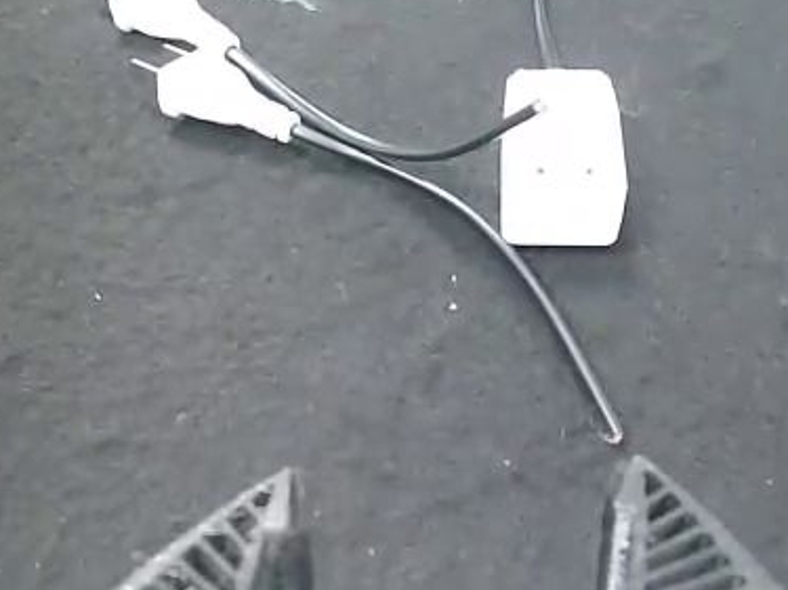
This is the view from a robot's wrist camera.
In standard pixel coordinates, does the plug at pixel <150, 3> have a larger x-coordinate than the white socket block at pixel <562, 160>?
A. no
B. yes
A
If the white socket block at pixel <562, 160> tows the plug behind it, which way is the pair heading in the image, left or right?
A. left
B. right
B
